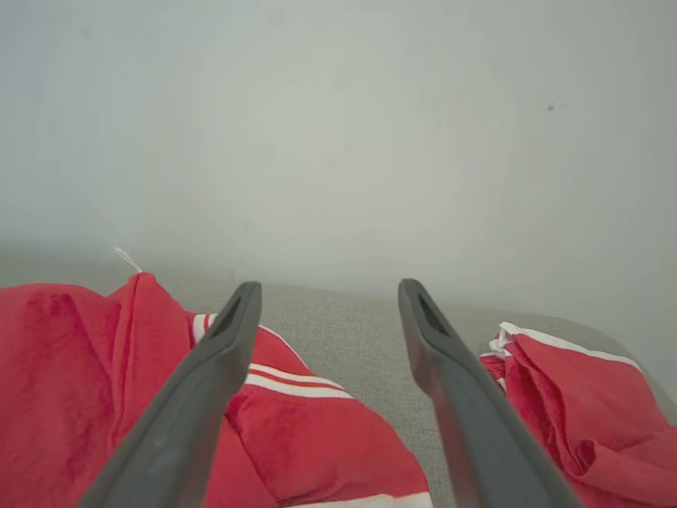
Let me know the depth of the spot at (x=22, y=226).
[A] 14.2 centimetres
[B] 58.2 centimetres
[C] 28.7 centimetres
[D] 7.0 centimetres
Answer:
[B] 58.2 centimetres
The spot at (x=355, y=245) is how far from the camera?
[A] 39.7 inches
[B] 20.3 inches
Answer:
[B] 20.3 inches
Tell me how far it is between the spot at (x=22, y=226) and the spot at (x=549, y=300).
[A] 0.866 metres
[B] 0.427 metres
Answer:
[A] 0.866 metres
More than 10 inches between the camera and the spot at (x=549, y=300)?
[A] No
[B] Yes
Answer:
[B] Yes
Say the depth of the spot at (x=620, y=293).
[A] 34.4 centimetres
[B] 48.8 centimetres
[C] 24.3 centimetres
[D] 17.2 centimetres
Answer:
[B] 48.8 centimetres
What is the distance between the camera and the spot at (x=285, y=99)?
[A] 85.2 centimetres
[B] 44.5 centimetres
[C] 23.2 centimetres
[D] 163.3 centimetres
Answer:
[B] 44.5 centimetres
